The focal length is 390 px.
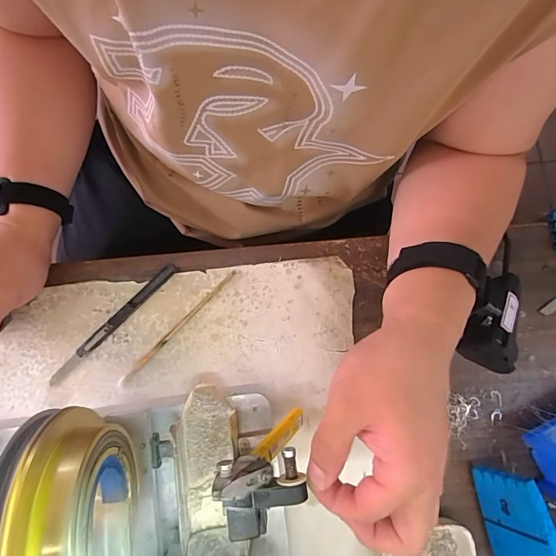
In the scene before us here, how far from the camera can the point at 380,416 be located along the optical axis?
24.0 centimetres

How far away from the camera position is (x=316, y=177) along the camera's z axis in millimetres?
395

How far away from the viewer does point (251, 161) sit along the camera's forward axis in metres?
0.372

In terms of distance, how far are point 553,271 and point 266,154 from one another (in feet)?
1.074

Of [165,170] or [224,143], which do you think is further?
[165,170]

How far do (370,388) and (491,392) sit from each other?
0.744 feet

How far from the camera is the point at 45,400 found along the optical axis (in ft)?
1.286

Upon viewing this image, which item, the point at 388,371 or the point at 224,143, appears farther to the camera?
the point at 224,143

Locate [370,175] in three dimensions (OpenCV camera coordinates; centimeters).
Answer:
(9.1, -10.1, 38.4)

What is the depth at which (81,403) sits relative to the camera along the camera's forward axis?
1.268ft

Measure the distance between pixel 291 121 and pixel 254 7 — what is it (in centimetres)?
10.9

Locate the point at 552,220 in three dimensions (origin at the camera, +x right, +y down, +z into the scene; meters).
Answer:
(0.293, -0.062, 0.423)

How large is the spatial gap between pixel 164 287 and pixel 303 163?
7.43 inches

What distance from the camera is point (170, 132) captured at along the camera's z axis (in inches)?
13.15

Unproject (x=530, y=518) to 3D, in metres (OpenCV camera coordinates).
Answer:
(0.208, 0.198, 0.333)

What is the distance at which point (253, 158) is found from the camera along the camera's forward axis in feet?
1.208

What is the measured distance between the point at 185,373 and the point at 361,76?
1.003 ft

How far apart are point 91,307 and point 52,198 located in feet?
0.381

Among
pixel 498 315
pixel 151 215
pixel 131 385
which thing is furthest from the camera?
pixel 151 215

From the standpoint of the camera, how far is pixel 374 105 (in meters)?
0.283

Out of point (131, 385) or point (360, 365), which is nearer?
point (360, 365)

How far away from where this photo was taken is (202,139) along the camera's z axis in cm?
34.8

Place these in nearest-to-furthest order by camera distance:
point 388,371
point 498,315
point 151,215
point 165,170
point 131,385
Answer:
point 388,371, point 498,315, point 131,385, point 165,170, point 151,215
